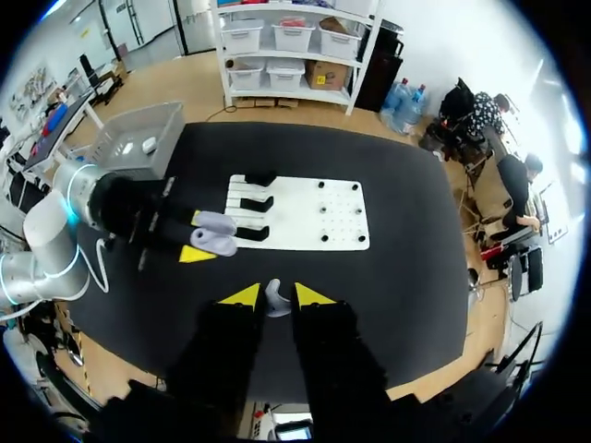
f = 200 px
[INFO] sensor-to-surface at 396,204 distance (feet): 1.4
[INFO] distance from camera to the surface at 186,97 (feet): 5.5
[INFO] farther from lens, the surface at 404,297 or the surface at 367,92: surface at 367,92
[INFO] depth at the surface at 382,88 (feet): 4.5
